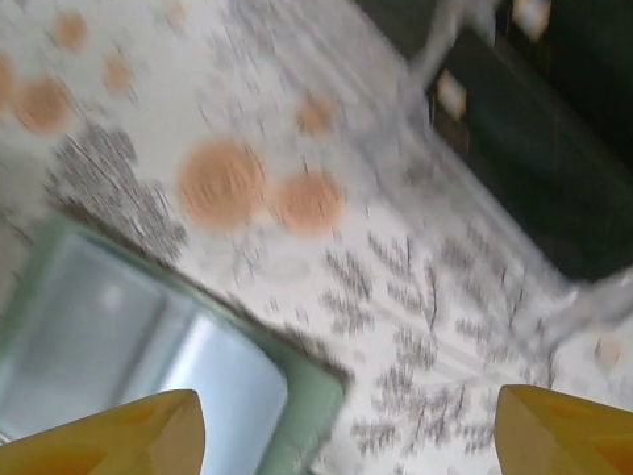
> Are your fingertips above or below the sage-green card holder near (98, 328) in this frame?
below
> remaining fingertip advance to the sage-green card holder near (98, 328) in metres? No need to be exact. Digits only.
0.11
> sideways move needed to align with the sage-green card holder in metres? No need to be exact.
left by 0.11
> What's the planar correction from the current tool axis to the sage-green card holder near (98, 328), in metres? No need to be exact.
left by 0.11, then down by 0.07
